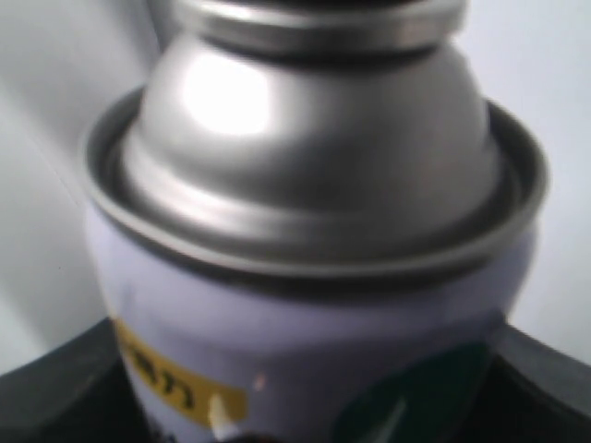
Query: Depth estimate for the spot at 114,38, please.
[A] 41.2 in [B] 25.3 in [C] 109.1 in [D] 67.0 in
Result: B
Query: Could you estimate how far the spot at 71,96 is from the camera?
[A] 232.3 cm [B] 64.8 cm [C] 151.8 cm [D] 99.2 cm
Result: B
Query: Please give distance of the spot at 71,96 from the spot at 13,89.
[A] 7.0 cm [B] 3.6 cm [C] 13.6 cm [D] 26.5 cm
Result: A
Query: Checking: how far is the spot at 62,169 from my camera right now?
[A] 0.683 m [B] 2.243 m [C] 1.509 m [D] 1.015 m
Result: A
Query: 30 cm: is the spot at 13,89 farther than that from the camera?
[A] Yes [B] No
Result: A
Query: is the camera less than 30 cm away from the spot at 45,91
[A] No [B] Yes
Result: A
